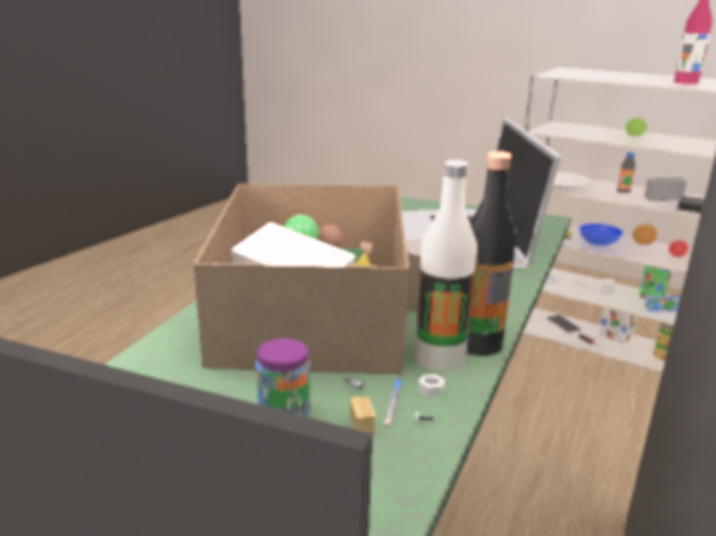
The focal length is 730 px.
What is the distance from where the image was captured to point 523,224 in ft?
4.90

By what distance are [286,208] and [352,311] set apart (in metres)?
0.42

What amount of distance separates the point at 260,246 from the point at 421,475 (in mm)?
452

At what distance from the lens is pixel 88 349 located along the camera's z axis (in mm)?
2775

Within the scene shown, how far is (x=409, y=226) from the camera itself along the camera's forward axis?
165.3 centimetres

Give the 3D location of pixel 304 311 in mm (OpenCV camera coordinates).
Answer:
(-77, 62, 1038)

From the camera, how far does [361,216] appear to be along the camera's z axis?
4.592 feet

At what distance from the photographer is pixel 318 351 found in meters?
1.06

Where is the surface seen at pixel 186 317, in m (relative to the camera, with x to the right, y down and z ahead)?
(-0.294, 0.085, 1.234)

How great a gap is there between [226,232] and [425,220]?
0.59 m

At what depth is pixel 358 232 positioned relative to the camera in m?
1.41

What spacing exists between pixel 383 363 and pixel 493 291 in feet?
0.63

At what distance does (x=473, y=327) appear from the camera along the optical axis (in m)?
1.12

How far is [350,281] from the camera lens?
1020 millimetres
